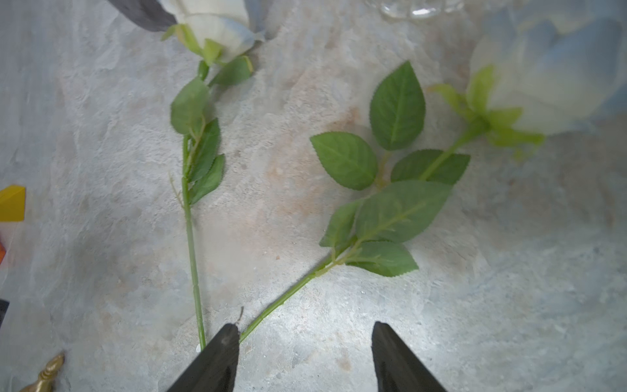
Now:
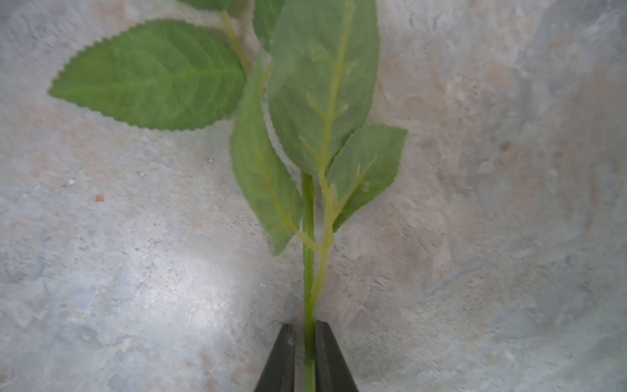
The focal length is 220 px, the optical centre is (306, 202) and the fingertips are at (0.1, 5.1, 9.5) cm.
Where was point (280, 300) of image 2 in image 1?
[375, 300]
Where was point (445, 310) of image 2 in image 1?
[491, 298]
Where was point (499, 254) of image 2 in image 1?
[527, 254]
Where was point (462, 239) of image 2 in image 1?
[492, 248]
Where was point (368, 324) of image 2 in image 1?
[434, 311]
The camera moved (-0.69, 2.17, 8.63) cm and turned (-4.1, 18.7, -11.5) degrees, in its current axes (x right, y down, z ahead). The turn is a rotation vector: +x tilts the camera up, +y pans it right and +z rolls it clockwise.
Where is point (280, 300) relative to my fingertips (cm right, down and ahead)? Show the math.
Same point in image 1: (375, 300)
Lens distortion: small, but non-square pixels can throw off triangulation
Depth ≈ 10.0 cm
Right of the camera ≈ -1.2 cm
Down from the camera ≈ 4.2 cm
Offset = (right, down, depth) − fingertips = (-1.2, 4.2, 10.0) − (0.1, 5.1, 9.5) = (-1.3, -0.9, 0.5) cm
Is that point where the fingertips would close? maybe
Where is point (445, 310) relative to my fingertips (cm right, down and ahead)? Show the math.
Same point in image 1: (491, 298)
Lens distortion: small
With the camera's turn undone = (491, 298) rotated by (4.1, -18.7, 11.5) degrees = (373, 287)
Shift in x = 373 − 445 = -72 px
Pixels from centre = 373 − 306 = 67 px
Depth = (focal length × move right − pixels from centre × move ahead) ÷ shift = (220 × (-0.69) − 67 × 8.63) ÷ (-72) = (-151.8 − 578.21) ÷ (-72) = -730.01 ÷ (-72) = 10.1 cm
Right of the camera ≈ 6.4 cm
Down from the camera ≈ 4.6 cm
Offset = (right, down, depth) − fingertips = (6.4, 4.6, 10.1) − (0.1, 5.1, 9.5) = (6.3, -0.5, 0.6) cm
Is that point where the fingertips would close? no
